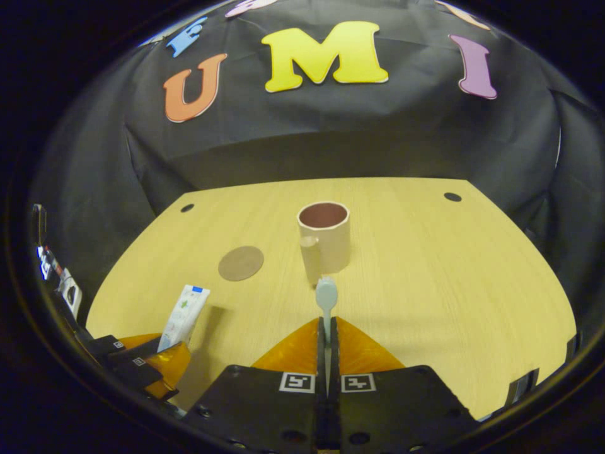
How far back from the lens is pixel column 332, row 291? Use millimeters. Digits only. 129
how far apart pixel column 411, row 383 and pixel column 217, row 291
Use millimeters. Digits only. 332
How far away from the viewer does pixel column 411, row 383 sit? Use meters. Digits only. 0.050
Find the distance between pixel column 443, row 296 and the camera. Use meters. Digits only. 0.233
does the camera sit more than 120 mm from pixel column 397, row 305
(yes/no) yes
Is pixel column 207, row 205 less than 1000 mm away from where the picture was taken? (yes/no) yes
